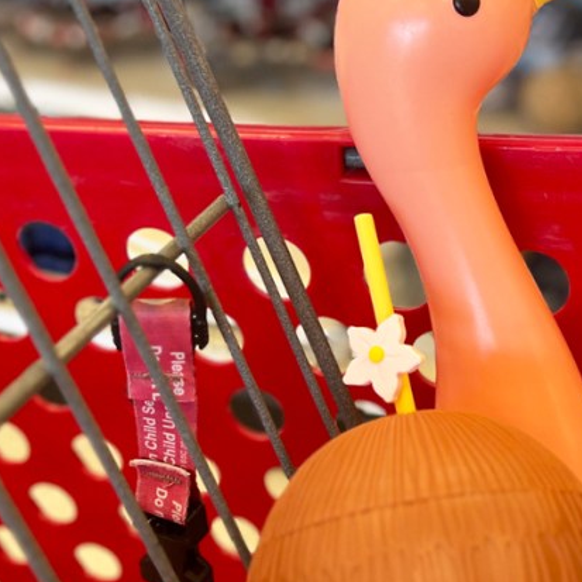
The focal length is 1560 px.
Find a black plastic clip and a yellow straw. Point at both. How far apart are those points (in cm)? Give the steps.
Black plastic clip: at (182, 550), depth ≈ 46.1 cm
Yellow straw: at (379, 293), depth ≈ 45.2 cm
Difference across the image ≈ 9.5 cm
Depth difference = 46.1 − 45.2 = 0.9 cm
Total distance = √(difference across the image² + depth difference²) = √(9.5² + 0.9²) = 9.5 cm
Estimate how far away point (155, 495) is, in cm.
45.8
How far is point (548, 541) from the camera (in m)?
0.381
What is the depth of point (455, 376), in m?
0.464
